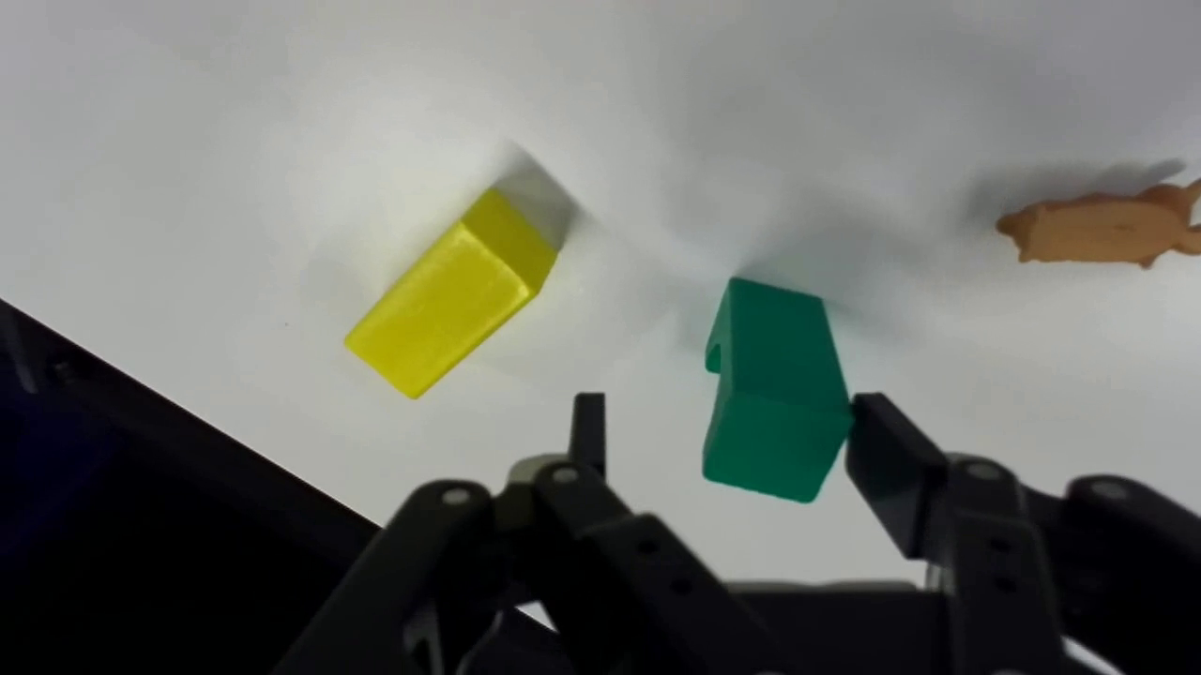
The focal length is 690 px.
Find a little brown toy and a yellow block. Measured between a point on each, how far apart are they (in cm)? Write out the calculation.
Little brown toy: pixel (1099, 228), depth ≈ 17.5 cm
Yellow block: pixel (481, 270), depth ≈ 18.8 cm
Gap in the image plane ≈ 16.0 cm
Depth gap = 18.8 - 17.5 = 1.3 cm
Straight-line distance = √(gap in the image plane² + depth gap²) = √(16.0² + 1.3²) = 16.1 cm
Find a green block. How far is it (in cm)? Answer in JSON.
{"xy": [782, 409], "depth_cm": 16.2}
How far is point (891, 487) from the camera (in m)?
0.14
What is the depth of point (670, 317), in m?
0.22
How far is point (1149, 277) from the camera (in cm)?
19.3
